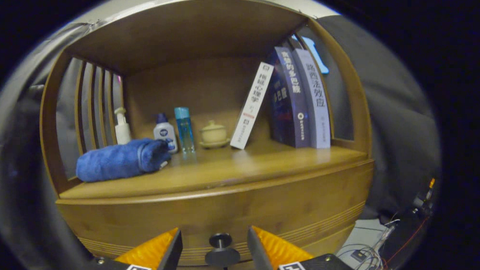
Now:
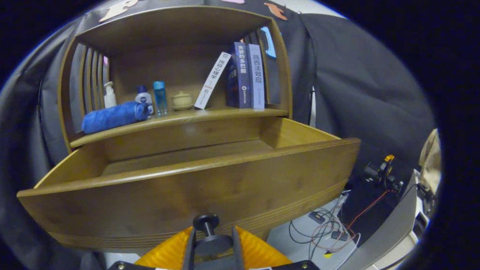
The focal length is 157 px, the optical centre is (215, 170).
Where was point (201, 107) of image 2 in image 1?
[240, 147]
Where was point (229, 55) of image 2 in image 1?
[271, 67]
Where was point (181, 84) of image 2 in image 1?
[212, 111]
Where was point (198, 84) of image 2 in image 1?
[235, 110]
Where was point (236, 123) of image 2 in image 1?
hidden
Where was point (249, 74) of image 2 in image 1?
[304, 94]
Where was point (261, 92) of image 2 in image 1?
[325, 122]
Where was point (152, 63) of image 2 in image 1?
[173, 83]
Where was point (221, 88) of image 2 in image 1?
[263, 115]
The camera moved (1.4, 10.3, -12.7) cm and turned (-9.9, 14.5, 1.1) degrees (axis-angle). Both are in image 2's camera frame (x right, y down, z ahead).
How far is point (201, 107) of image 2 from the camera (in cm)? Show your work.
In image 1: (240, 147)
Lens distortion: too large to triangulate
Depth ≈ 44.9 cm
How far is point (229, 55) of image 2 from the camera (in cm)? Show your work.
In image 1: (271, 67)
Lens distortion: too large to triangulate
Depth ≈ 37.2 cm
